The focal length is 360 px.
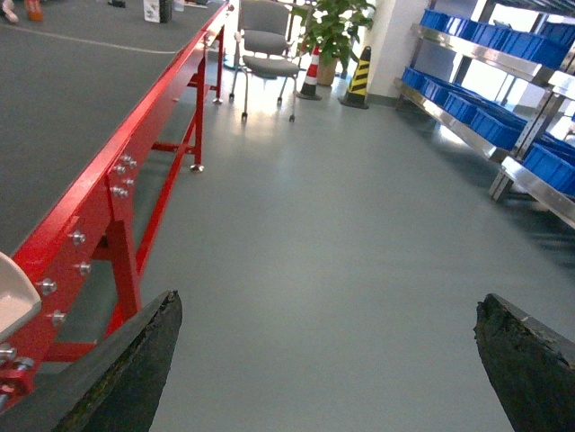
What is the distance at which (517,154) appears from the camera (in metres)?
2.563

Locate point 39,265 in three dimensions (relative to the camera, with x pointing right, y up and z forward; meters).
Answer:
(-0.291, -0.049, 0.402)

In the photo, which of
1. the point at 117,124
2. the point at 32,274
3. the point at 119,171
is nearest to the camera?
the point at 32,274

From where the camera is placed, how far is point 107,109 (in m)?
0.796

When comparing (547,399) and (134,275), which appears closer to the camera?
(547,399)

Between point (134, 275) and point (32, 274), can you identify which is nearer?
point (32, 274)

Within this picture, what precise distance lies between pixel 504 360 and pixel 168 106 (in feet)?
3.628

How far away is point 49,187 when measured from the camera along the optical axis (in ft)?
1.716

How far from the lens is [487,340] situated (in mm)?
93

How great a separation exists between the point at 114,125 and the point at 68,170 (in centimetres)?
20.1

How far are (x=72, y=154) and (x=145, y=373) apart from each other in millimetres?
654

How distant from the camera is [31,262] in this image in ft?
1.321

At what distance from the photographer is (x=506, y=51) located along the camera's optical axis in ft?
8.407

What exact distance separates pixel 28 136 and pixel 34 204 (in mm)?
236

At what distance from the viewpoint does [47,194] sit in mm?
507

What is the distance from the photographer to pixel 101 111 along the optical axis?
78.2 cm

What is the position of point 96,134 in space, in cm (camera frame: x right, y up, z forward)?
(-38.4, 17.0, 68.4)

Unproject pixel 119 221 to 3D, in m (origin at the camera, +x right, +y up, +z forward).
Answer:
(-0.336, 0.001, 0.681)

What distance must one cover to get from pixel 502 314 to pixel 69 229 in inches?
20.17

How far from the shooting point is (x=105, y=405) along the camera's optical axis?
0.066 m

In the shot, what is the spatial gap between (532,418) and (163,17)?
82.00 inches

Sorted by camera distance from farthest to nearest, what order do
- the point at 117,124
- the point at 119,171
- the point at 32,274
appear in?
the point at 117,124 → the point at 119,171 → the point at 32,274

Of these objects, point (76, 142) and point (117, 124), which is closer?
point (76, 142)
